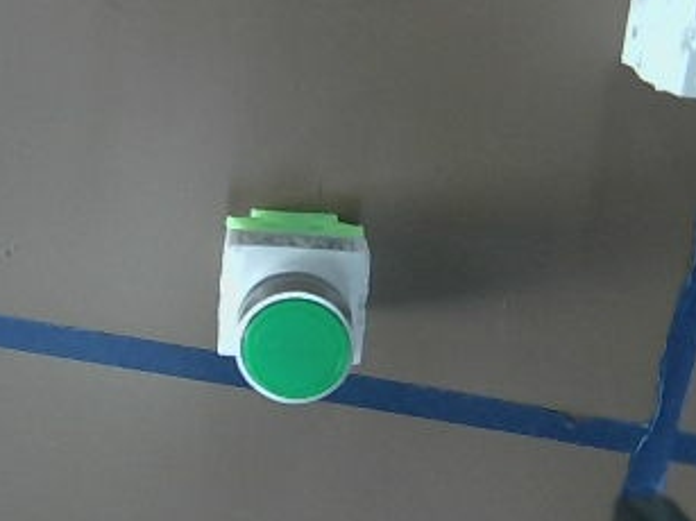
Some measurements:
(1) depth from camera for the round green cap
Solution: 0.232 m
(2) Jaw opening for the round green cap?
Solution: 0.024 m
